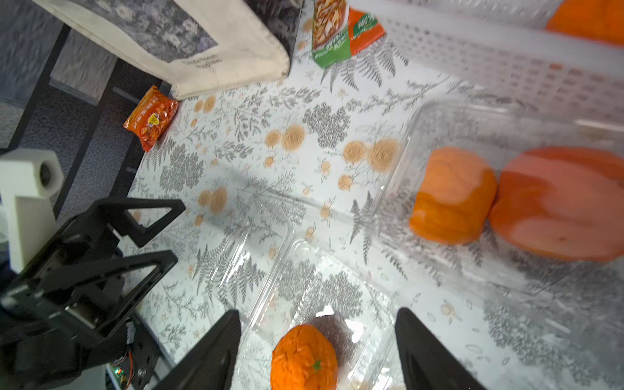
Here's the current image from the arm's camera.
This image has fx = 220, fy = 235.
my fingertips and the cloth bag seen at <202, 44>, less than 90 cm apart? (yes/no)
yes

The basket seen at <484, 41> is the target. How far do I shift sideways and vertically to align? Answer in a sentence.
The sideways and vertical offset from the gripper's axis to the basket seen at <484, 41> is 10.9 cm right and 10.9 cm up.

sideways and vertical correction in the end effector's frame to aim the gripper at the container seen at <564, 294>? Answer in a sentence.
The in-plane displacement from the gripper axis to the container seen at <564, 294> amounts to 19.3 cm right and 5.1 cm down.

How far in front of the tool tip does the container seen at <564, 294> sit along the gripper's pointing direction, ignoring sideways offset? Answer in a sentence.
The forward distance from the fingertips along the tool axis to the container seen at <564, 294> is 5.9 cm.

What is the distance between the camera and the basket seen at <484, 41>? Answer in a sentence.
In this image, the depth of the basket seen at <484, 41> is roughly 14.2 cm.

